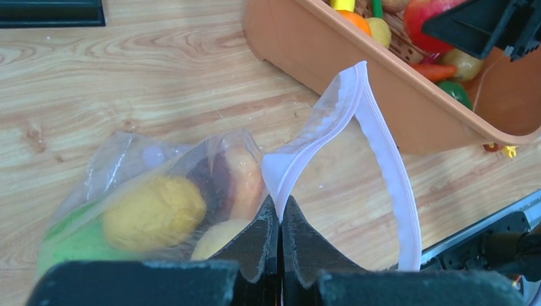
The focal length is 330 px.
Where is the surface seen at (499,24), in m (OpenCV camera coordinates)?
(0.211, -0.119, 0.295)

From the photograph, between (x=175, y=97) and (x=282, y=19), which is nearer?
(x=282, y=19)

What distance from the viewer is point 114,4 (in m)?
0.411

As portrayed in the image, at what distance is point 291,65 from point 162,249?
0.849 feet

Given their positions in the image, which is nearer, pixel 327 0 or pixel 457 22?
pixel 457 22

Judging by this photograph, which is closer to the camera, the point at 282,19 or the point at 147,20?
the point at 282,19

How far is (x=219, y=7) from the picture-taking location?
454mm

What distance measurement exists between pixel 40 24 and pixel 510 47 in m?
0.495

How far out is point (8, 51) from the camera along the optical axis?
0.365 meters

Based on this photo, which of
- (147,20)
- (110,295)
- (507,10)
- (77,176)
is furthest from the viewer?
(147,20)

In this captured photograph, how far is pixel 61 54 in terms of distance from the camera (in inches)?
14.96

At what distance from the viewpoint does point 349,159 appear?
46.3 centimetres

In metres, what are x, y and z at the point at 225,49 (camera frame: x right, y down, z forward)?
(-0.059, -0.136, 0.442)

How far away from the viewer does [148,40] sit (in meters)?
0.414

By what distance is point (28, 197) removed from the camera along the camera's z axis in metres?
0.340

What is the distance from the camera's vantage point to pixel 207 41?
0.437 meters

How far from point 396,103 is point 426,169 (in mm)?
187

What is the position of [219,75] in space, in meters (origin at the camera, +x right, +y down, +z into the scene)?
(-0.065, -0.100, 0.432)

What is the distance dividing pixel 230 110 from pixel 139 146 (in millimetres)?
118

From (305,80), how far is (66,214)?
31.0 cm

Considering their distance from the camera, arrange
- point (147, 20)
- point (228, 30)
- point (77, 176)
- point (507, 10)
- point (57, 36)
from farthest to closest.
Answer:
1. point (228, 30)
2. point (147, 20)
3. point (57, 36)
4. point (77, 176)
5. point (507, 10)

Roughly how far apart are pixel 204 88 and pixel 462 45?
0.297 m

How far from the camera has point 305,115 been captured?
1.503 ft
